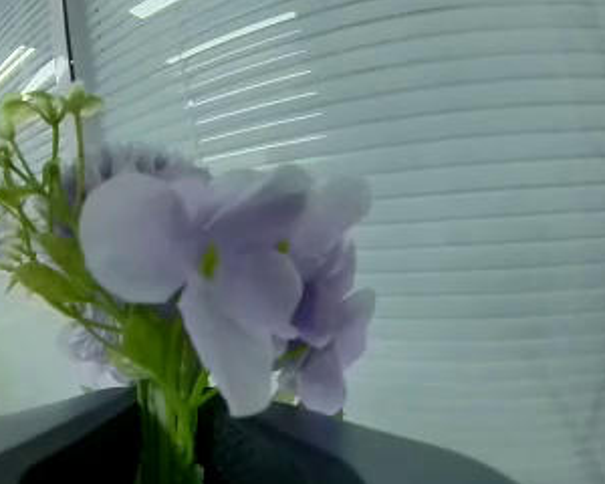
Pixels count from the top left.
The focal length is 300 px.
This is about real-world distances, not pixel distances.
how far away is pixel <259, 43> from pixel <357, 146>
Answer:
138mm
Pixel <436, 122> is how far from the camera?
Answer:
261mm
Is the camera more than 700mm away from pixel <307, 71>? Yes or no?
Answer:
No
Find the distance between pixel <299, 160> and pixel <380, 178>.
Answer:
74mm
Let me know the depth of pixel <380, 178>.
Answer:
280mm
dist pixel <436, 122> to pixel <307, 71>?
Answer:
120mm
